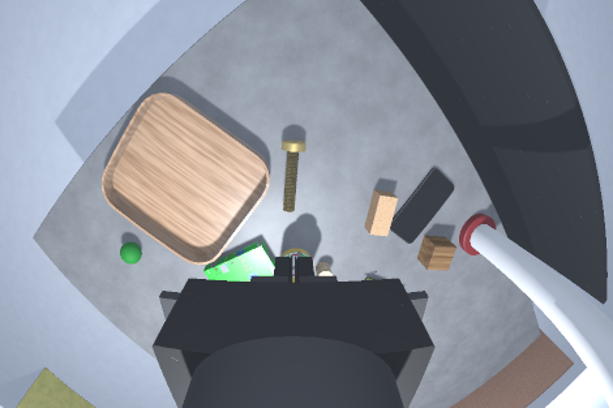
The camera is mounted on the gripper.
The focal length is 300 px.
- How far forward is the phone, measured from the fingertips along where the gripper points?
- 33.2 cm.
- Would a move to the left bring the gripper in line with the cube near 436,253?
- No.
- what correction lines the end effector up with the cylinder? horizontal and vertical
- 5.3 cm right and 19.4 cm down.
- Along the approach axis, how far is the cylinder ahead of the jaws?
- 30.0 cm.
